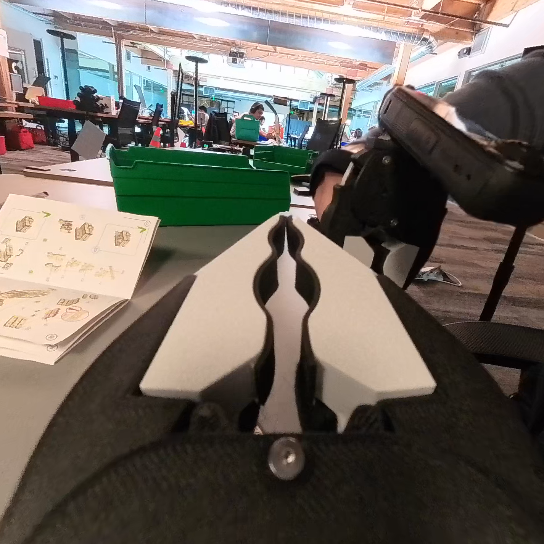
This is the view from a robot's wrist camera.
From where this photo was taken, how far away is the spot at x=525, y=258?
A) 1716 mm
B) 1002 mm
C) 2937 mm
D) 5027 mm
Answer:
C)
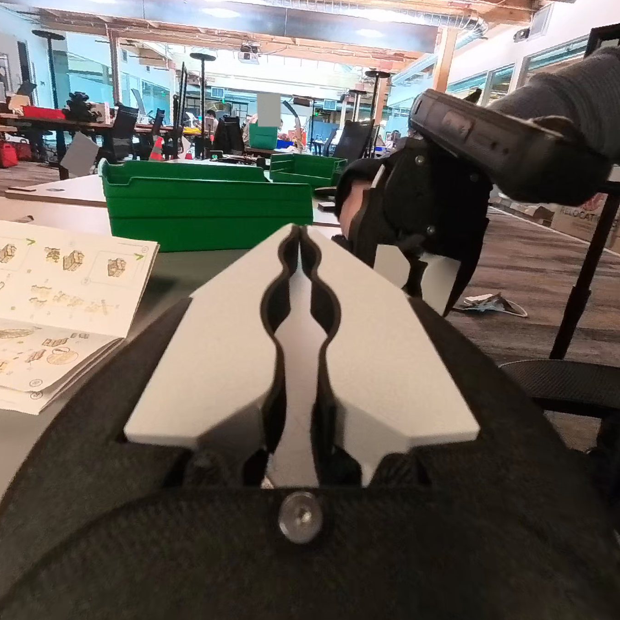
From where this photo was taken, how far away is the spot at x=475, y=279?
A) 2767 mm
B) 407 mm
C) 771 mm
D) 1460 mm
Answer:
A)
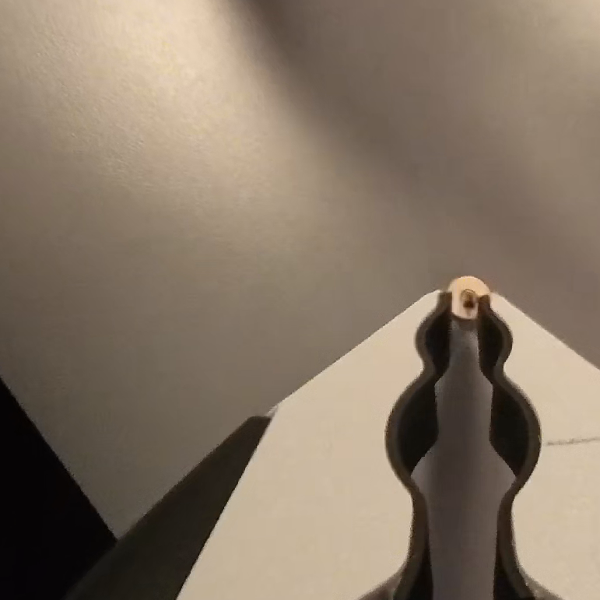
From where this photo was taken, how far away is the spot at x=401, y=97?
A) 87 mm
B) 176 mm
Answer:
B)
